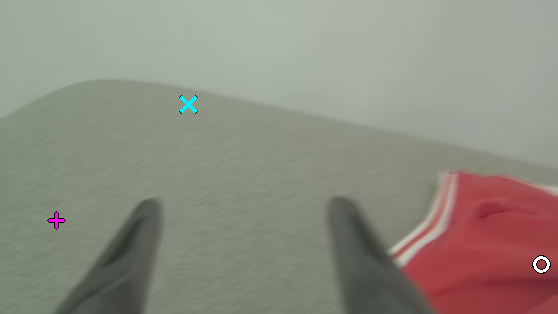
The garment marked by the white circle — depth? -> The camera sees the garment marked by the white circle at a depth of 23.3 cm.
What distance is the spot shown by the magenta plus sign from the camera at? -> From the viewpoint of this photo, the spot shown by the magenta plus sign is 25.2 cm away.
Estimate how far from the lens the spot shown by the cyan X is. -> The spot shown by the cyan X has a depth from the camera of 45.0 cm.
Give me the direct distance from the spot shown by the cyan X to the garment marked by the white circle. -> The real-world distance between the spot shown by the cyan X and the garment marked by the white circle is approximately 35.1 cm.
